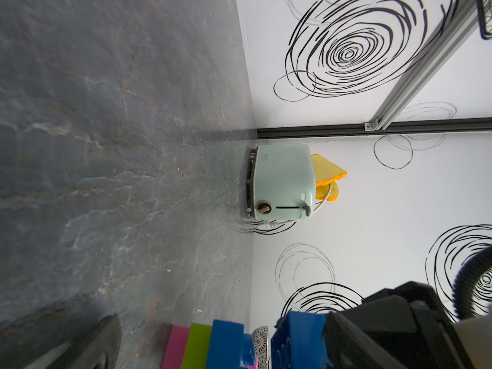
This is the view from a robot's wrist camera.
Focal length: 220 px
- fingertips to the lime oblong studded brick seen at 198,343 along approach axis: 2.8 cm
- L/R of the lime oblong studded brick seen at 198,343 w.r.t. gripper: left
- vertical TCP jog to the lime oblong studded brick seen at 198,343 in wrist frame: down by 5.8 cm
